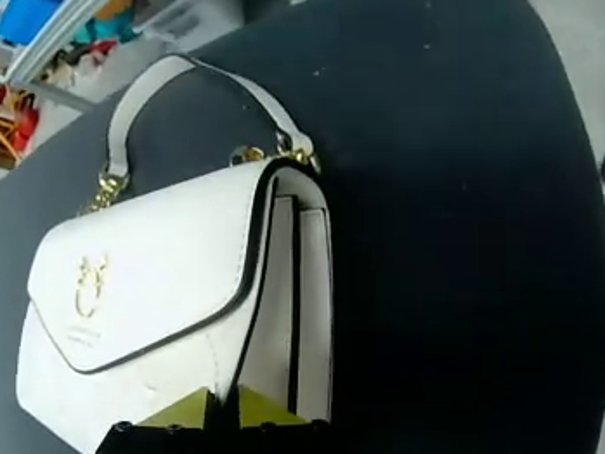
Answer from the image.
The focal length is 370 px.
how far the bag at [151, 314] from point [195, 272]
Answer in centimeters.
Approximately 2.7 cm.
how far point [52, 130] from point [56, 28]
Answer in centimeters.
Approximately 206.3 cm.
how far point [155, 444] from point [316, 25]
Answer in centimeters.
Approximately 21.6 cm.
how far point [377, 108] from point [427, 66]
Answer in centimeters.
Approximately 3.4 cm.
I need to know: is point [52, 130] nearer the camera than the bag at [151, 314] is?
Nope.
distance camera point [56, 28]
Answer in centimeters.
64.4 cm from the camera.
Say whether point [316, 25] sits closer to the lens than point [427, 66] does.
Nope.
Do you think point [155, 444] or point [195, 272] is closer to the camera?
Point [155, 444].
